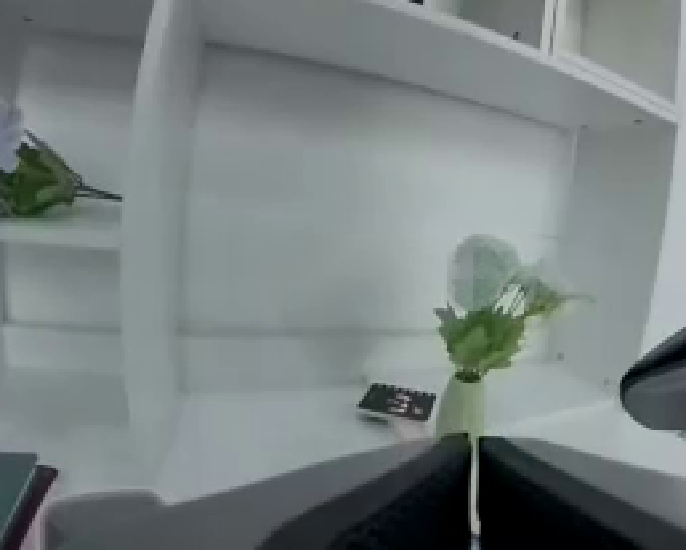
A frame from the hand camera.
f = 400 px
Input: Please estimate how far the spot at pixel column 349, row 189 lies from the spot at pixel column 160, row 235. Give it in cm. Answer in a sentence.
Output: In the real scene, the spot at pixel column 349, row 189 and the spot at pixel column 160, row 235 are separated by 28.7 centimetres, point to point.
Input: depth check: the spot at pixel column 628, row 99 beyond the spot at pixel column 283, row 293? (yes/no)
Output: no
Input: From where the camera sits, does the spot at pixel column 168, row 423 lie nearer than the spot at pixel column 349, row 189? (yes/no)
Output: yes
